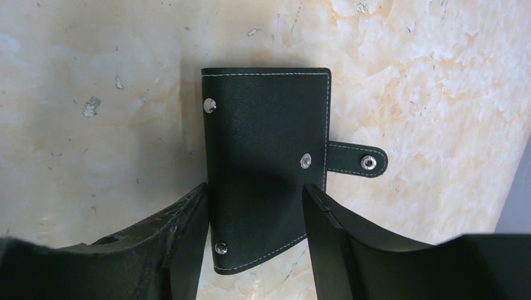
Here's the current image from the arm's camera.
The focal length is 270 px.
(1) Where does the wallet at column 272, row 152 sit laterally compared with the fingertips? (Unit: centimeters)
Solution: The TCP must translate sideways to align with the wallet at column 272, row 152, by 0.7 centimetres right.
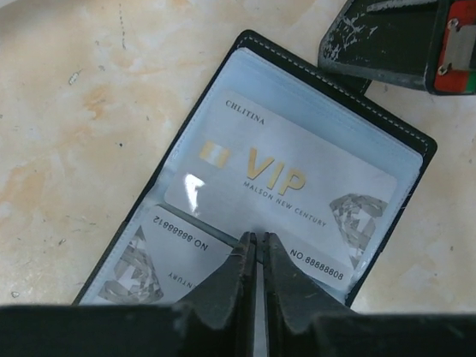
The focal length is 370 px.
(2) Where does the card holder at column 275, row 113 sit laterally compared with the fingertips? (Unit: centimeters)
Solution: The TCP must translate sideways to align with the card holder at column 275, row 113, by 0.7 centimetres right.
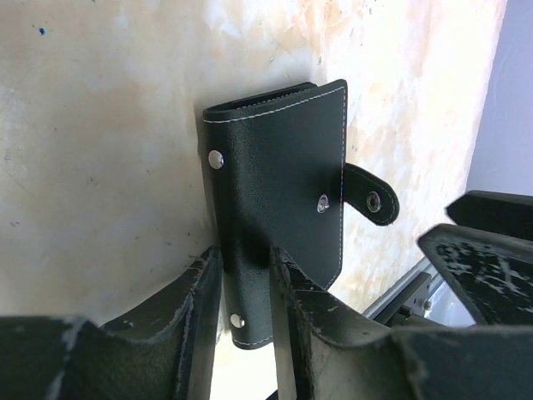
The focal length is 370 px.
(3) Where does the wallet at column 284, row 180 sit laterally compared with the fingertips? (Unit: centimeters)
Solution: The TCP must translate sideways to align with the wallet at column 284, row 180, by 1.8 centimetres right.
